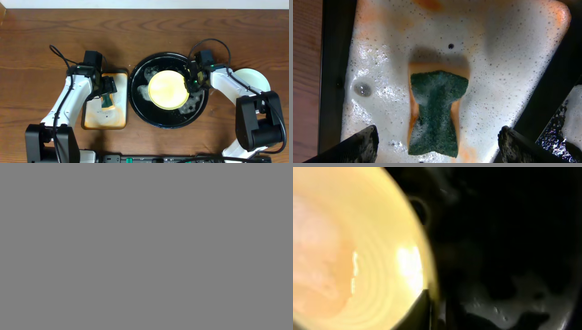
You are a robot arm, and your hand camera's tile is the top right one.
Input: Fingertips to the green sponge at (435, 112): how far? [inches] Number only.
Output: 1.5
